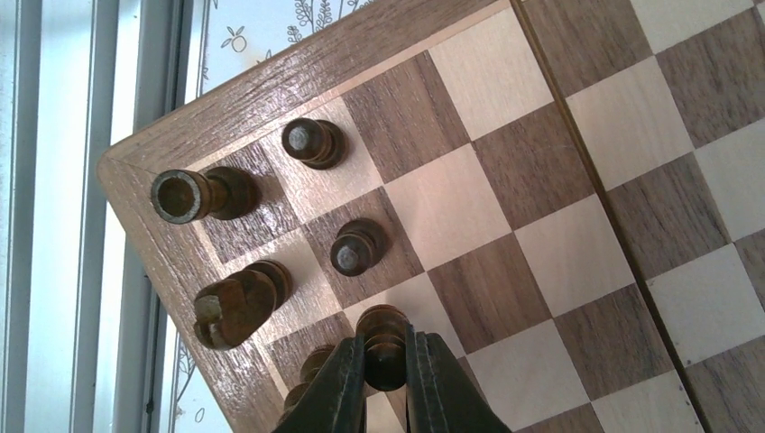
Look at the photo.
> how far is the dark pawn at (314, 144) from the checkered wooden board at (550, 122) in real life
Tell me briefly.
Roughly 7.1 cm.
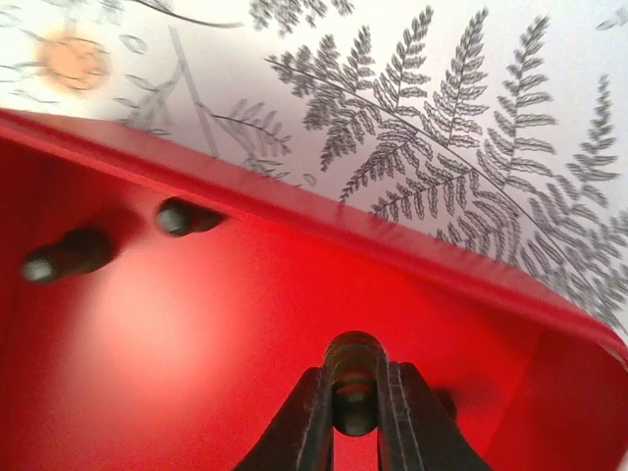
> how far is the dark pawn at (80, 252) from the red tray at (118, 368) in real life
Tell me briefly.
Roughly 4.9 cm.
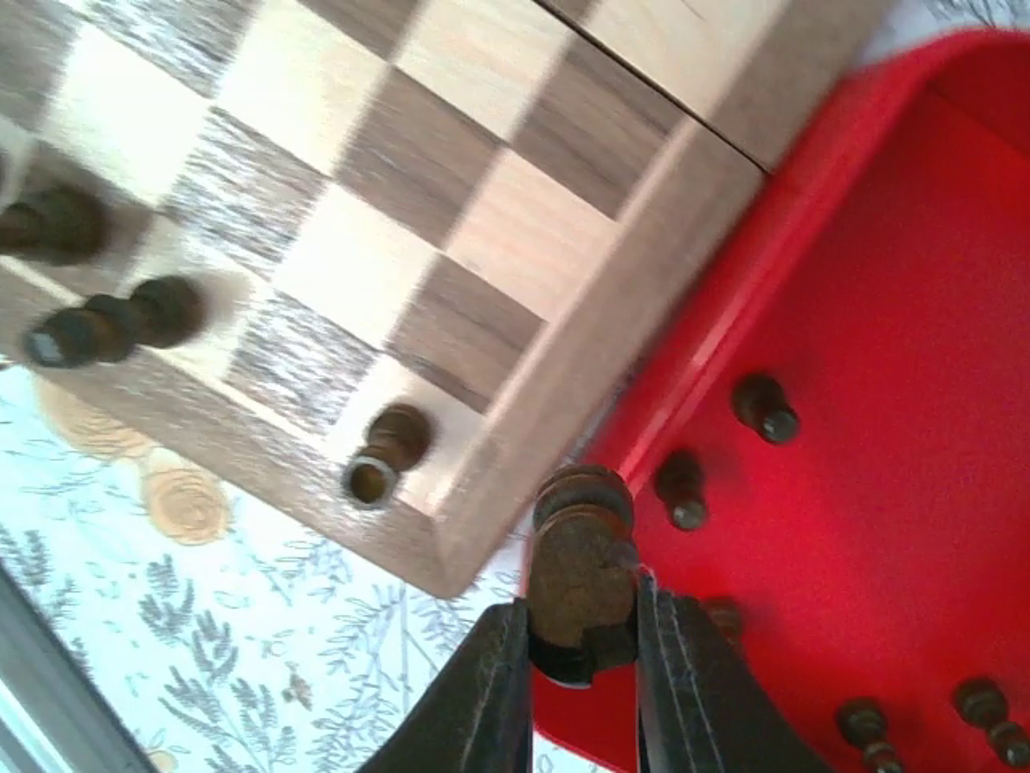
> how far is the dark pawn at (92, 334) from the red tray at (982, 281) in real life
Tell me briefly.
Roughly 21.7 cm.
